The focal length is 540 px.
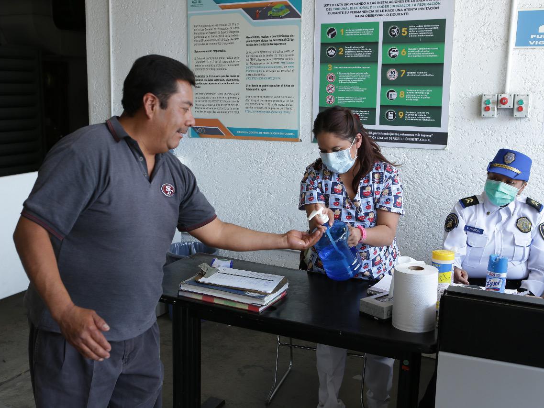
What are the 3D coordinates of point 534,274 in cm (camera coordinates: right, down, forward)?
(122, 33, 251)

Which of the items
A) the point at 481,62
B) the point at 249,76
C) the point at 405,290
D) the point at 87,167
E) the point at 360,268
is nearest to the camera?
the point at 87,167

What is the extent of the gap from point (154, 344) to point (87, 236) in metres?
0.51

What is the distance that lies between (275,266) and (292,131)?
1.24m

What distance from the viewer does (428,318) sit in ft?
5.72

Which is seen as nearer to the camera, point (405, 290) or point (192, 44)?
point (405, 290)

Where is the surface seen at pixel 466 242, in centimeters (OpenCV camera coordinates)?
(95, 19, 264)

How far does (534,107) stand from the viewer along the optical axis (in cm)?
281

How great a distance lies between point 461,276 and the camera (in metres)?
2.48

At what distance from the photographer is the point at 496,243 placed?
8.41 ft

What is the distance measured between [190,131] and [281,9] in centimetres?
105

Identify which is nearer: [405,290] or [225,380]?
[405,290]

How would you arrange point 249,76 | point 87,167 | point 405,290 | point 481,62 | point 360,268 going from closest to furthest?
point 87,167 → point 405,290 → point 360,268 → point 481,62 → point 249,76

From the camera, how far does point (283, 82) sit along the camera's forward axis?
11.3ft

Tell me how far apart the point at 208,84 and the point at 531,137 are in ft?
6.71

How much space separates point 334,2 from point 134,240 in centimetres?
222

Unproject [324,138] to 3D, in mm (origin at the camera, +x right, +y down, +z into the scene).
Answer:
(227, -284, 2349)

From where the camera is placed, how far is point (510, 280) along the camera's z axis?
8.46 feet

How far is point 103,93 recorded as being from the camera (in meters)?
4.07

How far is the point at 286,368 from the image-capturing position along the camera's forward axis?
10.3 ft

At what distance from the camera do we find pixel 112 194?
1.51 meters

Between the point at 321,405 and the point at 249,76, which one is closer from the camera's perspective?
the point at 321,405

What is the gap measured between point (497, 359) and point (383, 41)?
6.75 feet
